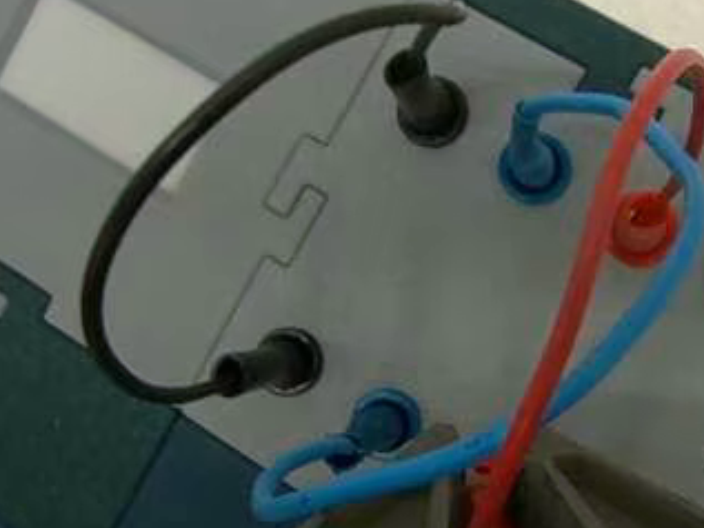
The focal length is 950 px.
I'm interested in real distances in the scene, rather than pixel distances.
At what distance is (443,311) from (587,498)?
0.259 ft

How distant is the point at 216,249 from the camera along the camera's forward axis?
7.70 inches

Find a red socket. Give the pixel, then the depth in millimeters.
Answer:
(640,220), 161 millimeters

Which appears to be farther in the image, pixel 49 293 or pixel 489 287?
pixel 49 293

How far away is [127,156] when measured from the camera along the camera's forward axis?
0.20 meters

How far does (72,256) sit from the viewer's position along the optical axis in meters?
0.20

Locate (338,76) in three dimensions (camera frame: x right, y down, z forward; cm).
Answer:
(-0.2, -3.7, 19.0)

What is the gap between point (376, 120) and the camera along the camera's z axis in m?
0.19

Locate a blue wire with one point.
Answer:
[649, 302]

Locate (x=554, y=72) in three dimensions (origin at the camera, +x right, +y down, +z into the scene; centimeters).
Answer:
(3.9, -3.6, 17.8)

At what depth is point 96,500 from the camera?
20.1 cm

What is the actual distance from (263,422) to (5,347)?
0.06 meters

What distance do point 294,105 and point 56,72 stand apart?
54 millimetres

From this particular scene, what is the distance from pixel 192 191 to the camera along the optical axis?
198 mm

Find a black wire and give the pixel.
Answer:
(138, 202)

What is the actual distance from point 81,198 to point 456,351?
0.282 feet

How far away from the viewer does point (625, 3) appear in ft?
0.85

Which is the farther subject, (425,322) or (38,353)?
(38,353)

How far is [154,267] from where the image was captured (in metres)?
0.20
